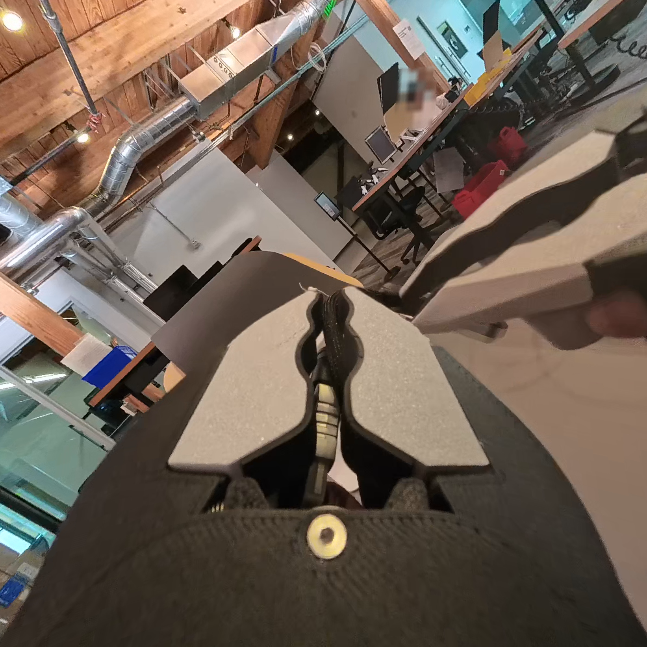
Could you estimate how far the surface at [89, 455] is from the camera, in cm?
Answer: About 427 centimeters from the camera.
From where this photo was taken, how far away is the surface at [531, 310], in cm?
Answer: Close to 11 centimeters.
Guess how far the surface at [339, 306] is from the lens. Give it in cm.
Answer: That's 12 centimeters.
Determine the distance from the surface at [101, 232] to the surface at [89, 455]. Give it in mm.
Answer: Looks like 2982 millimeters.
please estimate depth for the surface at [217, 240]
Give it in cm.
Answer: The depth is 472 centimeters.
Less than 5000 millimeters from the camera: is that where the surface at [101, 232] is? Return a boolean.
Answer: True
